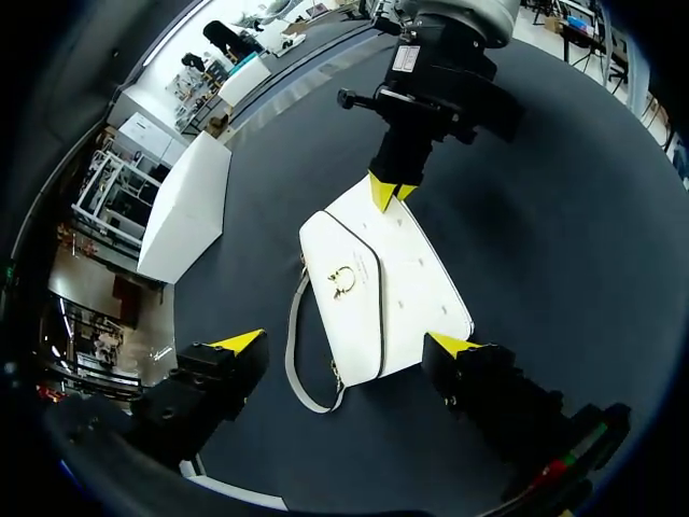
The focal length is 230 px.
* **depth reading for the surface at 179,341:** 0.466 metres.
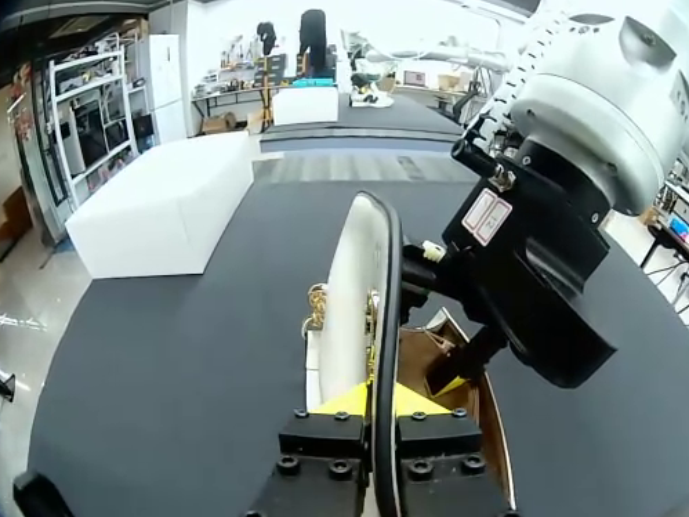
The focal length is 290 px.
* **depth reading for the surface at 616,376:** 0.273 metres.
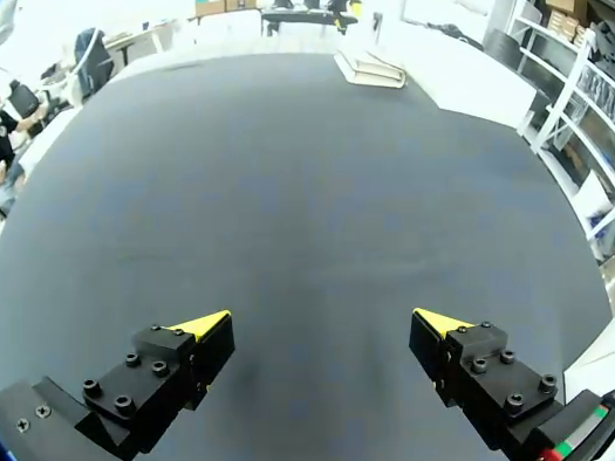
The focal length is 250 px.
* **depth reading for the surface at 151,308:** 0.195 metres.
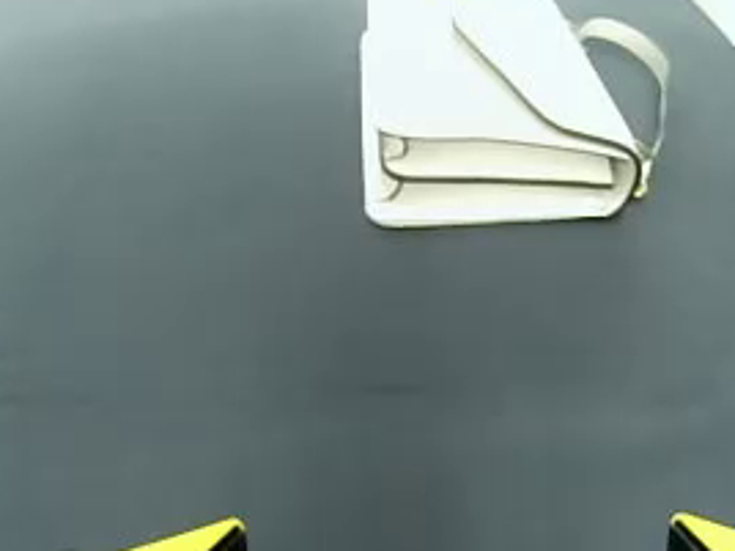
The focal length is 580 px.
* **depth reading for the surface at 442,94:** 0.265 metres.
